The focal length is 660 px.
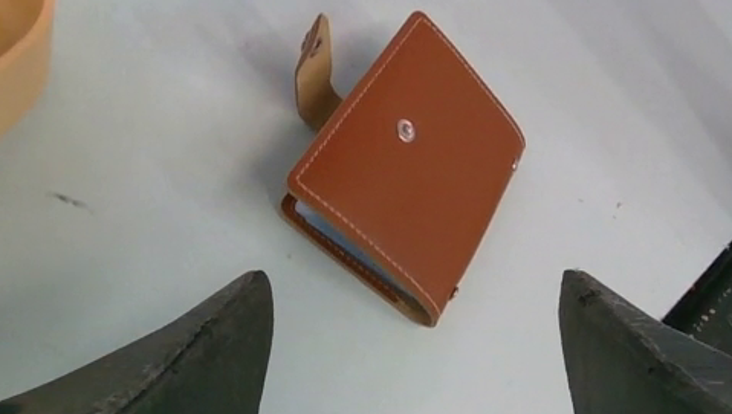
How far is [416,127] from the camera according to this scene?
25.5 cm

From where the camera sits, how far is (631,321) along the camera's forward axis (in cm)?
10.7

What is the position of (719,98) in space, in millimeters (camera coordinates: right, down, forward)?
(230, -70, 407)

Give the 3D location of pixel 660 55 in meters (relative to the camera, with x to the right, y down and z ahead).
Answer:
(0.186, -0.095, 0.399)

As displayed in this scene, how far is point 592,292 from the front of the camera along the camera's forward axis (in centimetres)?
12.4

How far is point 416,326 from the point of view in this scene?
25.1 cm

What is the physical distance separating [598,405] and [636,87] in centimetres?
30.4

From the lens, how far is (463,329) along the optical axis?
25.9 centimetres

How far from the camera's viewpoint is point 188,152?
245 millimetres

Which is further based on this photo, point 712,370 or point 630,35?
point 630,35

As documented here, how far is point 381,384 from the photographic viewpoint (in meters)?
0.235

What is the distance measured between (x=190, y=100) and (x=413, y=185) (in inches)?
3.54

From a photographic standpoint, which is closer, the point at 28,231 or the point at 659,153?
the point at 28,231

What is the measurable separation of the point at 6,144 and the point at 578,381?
0.190 metres

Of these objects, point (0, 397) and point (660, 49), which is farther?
point (660, 49)

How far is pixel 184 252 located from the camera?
228mm

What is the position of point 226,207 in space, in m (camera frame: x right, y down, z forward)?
(-0.049, 0.000, 0.241)

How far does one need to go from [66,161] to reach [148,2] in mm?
77

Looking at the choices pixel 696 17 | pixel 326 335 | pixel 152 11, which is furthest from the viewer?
pixel 696 17

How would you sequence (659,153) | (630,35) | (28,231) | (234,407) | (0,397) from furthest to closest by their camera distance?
(630,35)
(659,153)
(28,231)
(0,397)
(234,407)

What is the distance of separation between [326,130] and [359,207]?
29mm

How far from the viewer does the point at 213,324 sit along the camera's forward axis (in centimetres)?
11.3

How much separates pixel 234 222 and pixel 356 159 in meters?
0.049
